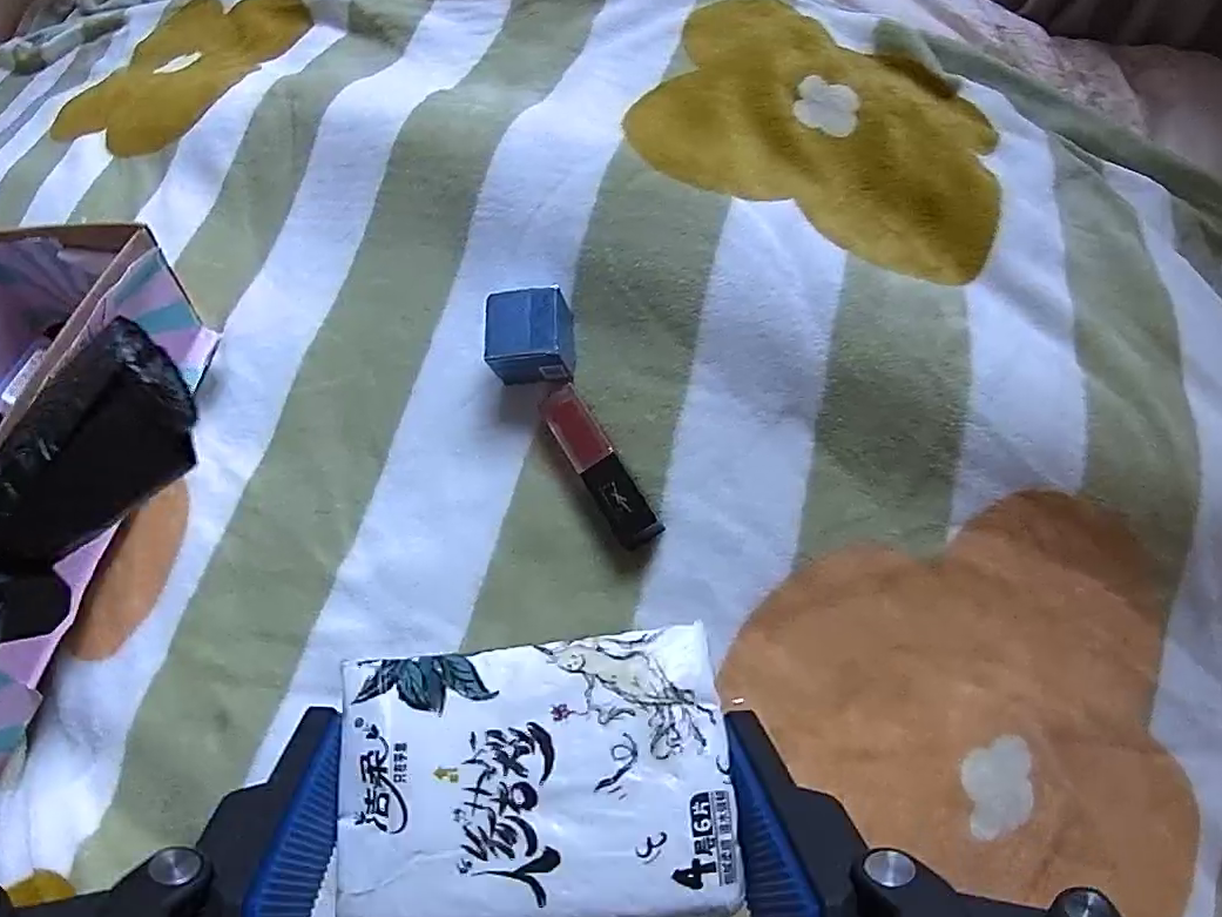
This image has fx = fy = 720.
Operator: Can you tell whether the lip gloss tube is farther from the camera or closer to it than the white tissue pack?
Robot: Farther
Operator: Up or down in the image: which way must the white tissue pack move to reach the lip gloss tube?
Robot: Up
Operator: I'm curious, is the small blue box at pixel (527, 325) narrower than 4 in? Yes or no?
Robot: Yes
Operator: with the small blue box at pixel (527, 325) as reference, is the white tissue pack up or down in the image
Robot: Down
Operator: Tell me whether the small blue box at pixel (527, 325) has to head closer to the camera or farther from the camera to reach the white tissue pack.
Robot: Closer
